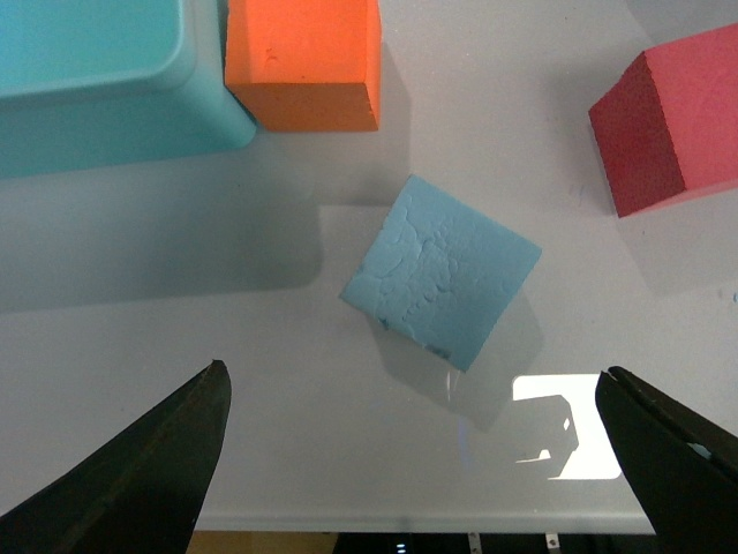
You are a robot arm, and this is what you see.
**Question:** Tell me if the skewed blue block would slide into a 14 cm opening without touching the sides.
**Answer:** Yep

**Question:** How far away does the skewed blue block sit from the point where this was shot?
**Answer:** 18.3 cm

